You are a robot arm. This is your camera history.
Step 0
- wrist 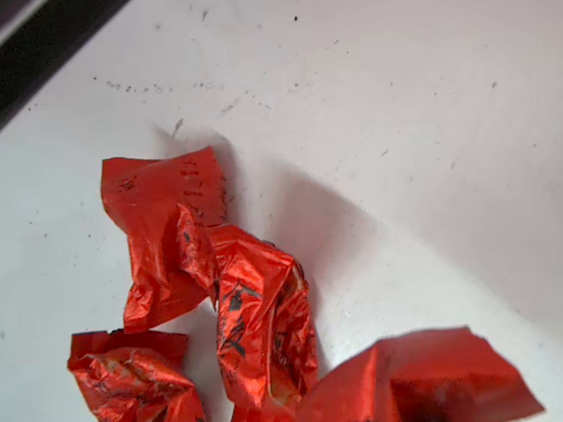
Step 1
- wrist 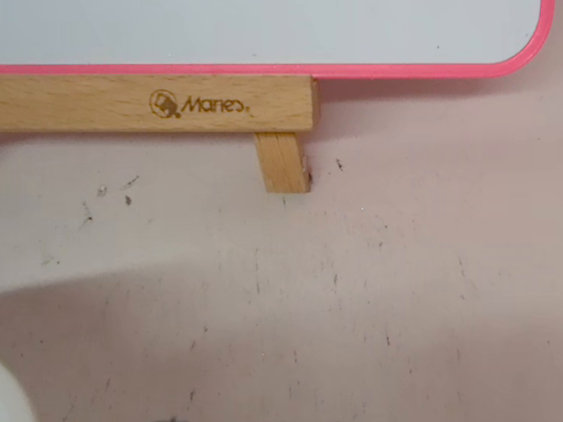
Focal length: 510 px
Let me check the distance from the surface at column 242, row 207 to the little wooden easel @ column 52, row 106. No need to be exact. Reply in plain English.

Taking depth into account, the surface at column 242, row 207 and the little wooden easel @ column 52, row 106 are 79 mm apart.

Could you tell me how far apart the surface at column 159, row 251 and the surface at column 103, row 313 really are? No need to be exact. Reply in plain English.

Taking depth into account, the surface at column 159, row 251 and the surface at column 103, row 313 are 29 mm apart.

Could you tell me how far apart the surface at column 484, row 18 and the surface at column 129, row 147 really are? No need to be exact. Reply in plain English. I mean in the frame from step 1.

The actual distance between the surface at column 484, row 18 and the surface at column 129, row 147 is close to 177 mm.

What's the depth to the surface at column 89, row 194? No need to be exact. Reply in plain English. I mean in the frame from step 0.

The camera is separated from the surface at column 89, row 194 by 337 mm.

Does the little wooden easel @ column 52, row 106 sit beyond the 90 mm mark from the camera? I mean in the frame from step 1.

yes

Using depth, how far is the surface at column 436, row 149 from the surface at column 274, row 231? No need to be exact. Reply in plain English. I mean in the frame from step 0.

Taking depth into account, the surface at column 436, row 149 and the surface at column 274, row 231 are 89 mm apart.

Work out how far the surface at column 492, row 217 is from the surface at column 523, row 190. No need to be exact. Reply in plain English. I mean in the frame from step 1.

The straight-line distance between the surface at column 492, row 217 and the surface at column 523, row 190 is 23 mm.

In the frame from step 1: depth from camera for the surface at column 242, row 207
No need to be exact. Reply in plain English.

From the look of it, the surface at column 242, row 207 is 241 mm from the camera.

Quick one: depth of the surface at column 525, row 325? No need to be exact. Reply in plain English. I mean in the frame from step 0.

From where the picture was taken, the surface at column 525, row 325 is about 196 mm away.

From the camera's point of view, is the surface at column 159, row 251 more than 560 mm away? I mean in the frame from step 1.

no

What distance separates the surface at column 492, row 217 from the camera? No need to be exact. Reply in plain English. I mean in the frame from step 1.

The surface at column 492, row 217 sits 217 mm from the camera.

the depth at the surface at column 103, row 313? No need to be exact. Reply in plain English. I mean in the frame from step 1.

Relative to the camera, the surface at column 103, row 313 sits at a depth of 220 mm.

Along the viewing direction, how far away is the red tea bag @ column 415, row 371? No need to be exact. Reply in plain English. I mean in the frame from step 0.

The red tea bag @ column 415, row 371 lies at roughly 88 mm from the camera.

